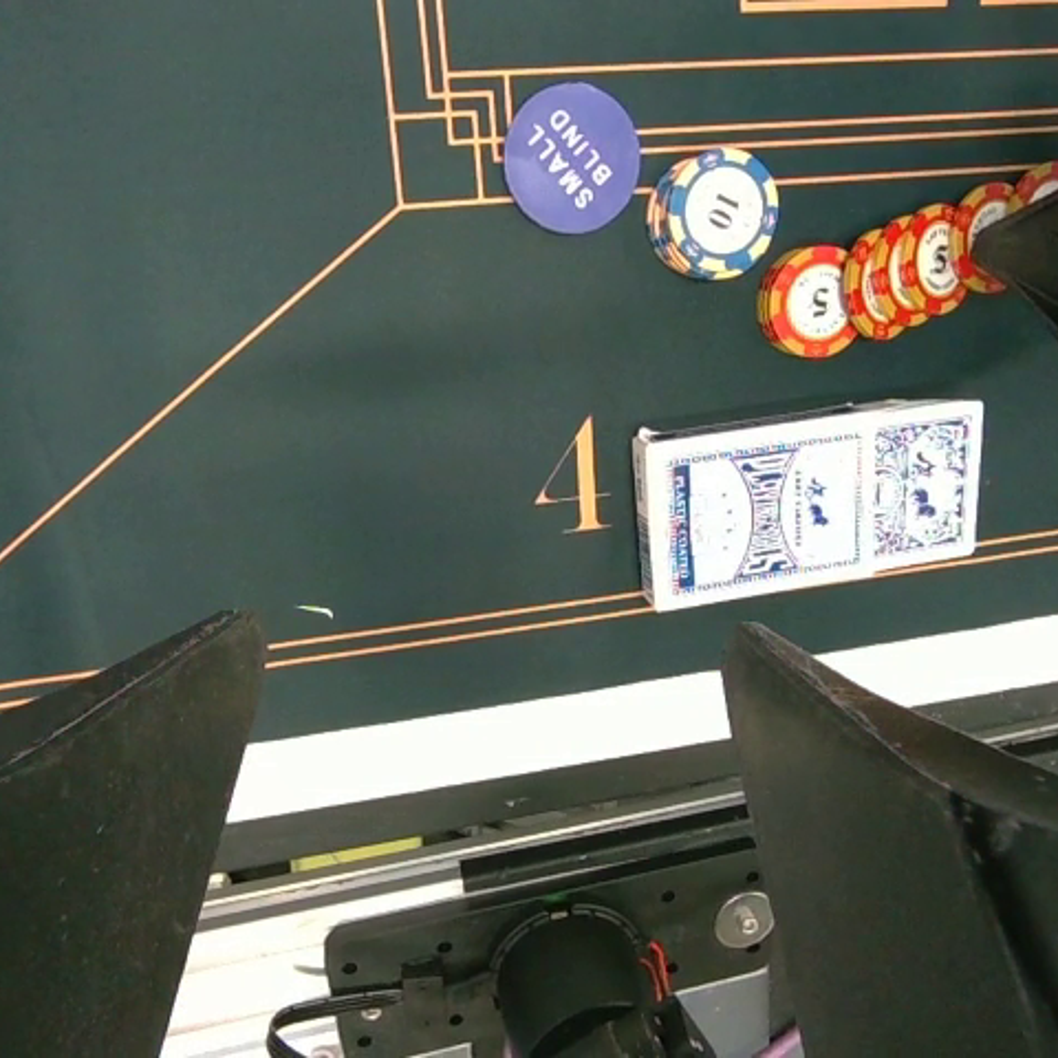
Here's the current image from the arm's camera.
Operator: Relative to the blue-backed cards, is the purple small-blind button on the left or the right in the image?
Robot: left
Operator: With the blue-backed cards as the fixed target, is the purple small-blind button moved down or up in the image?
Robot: down
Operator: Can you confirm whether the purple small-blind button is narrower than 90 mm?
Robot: yep
